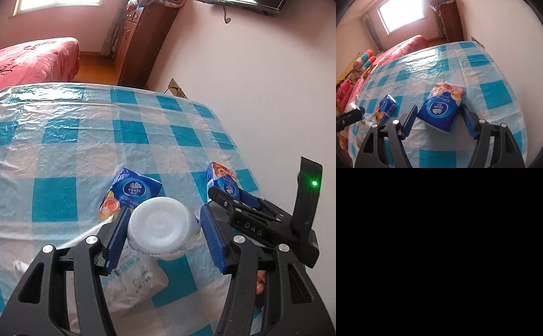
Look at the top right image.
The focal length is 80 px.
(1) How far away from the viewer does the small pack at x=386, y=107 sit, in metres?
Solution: 0.143 metres
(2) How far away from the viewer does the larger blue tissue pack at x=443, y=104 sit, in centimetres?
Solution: 11.2 centimetres
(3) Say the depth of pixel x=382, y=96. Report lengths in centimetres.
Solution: 19.5 centimetres
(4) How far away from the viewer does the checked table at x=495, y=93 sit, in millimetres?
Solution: 123 millimetres
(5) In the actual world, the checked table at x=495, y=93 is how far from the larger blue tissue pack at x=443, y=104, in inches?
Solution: 3.9 inches
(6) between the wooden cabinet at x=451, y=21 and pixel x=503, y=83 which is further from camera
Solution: The wooden cabinet at x=451, y=21
